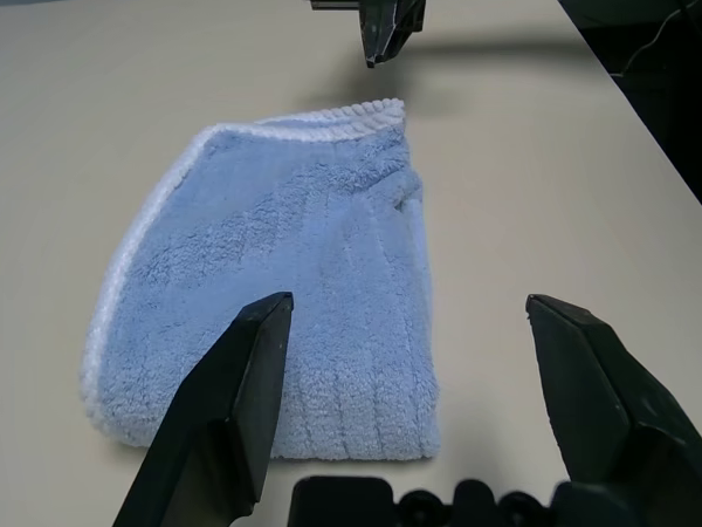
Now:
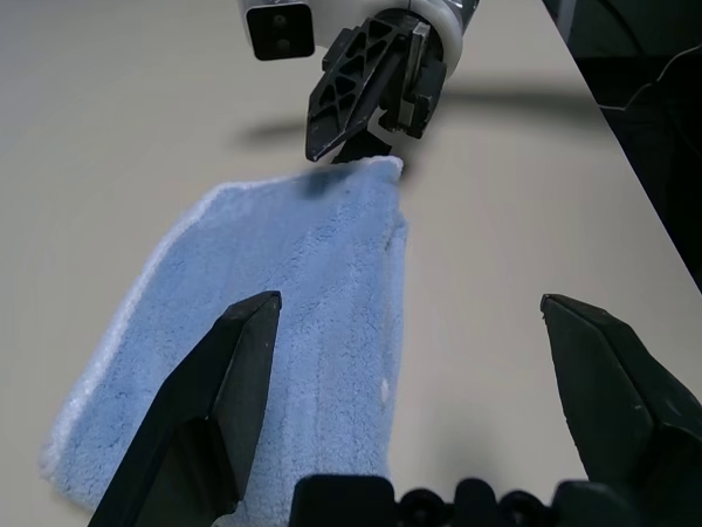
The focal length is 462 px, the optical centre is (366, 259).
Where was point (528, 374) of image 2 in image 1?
[484, 346]
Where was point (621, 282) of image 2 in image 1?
[578, 250]
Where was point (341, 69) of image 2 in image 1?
moved
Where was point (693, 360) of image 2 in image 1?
[644, 319]
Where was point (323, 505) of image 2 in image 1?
on the gripper
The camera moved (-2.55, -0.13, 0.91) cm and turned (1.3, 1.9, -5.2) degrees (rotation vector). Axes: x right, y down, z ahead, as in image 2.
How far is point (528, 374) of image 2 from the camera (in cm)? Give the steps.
In image 1: (484, 346)
Lens distortion: small
With the camera's turn undone = (484, 346) rotated by (-1.3, -1.9, 5.2) degrees = (460, 366)
Parallax in x = 460 - 528 = -68 px
Pixels from centre = 460 - 366 = 94 px
Depth = (focal length · move right - pixels from centre · move ahead) / parallax = (462 · (-2.55) - 94 · 0.91) / (-68) = (-1178.1 - 85.54) / (-68) = -1263.64 / (-68) = 18.6 cm
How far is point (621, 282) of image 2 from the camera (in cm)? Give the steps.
In image 1: (578, 250)
Lens distortion: small
With the camera's turn undone = (578, 250) rotated by (-1.3, -1.9, 5.2) degrees = (559, 279)
Parallax in x = 559 - 621 = -62 px
Pixels from centre = 559 - 366 = 193 px
Depth = (focal length · move right - pixels from centre · move ahead) / parallax = (462 · (-2.55) - 193 · 0.91) / (-62) = (-1178.1 - 175.63) / (-62) = -1353.73 / (-62) = 21.8 cm
